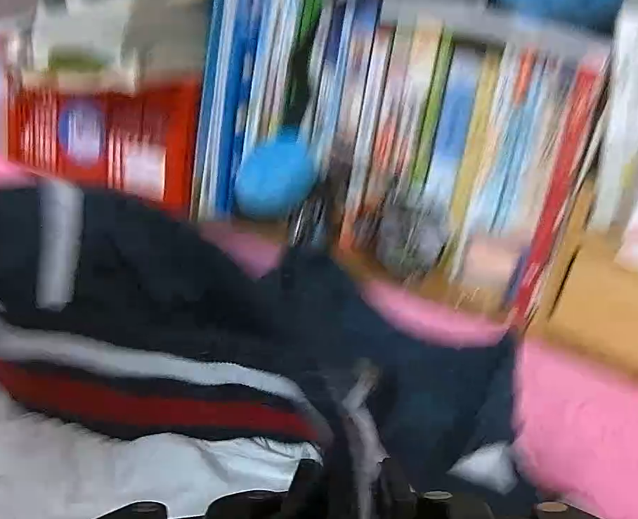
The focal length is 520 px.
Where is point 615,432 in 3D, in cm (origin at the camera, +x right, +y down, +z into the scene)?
(17.8, 9.8, 26.9)

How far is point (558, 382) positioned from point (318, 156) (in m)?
0.281

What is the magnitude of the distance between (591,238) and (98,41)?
479 millimetres

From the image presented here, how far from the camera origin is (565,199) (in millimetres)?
395

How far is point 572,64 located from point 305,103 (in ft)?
0.785

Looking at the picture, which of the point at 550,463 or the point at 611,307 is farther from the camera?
the point at 611,307

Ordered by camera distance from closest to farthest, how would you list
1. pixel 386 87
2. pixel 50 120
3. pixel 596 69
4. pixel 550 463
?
pixel 550 463 < pixel 596 69 < pixel 386 87 < pixel 50 120

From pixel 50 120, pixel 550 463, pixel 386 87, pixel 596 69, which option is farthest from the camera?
pixel 50 120

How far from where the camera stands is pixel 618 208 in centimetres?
37.2

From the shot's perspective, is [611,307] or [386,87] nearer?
[611,307]

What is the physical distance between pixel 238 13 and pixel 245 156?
0.469 feet

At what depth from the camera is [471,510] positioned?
0.265 feet

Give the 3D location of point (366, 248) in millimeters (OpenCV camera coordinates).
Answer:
(43, -10, 487)

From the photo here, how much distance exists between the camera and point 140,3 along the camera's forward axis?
0.422 metres

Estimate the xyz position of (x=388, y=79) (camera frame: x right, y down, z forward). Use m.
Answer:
(0.061, -0.165, 0.459)

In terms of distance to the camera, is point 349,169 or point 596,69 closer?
point 596,69

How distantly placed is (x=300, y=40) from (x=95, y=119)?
0.889 feet

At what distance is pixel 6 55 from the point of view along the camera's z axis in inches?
23.82

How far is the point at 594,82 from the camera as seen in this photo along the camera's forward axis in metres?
0.371

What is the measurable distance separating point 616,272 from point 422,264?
170mm

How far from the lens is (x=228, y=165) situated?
517 mm

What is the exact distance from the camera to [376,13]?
1.447ft

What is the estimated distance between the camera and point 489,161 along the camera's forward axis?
44.4cm
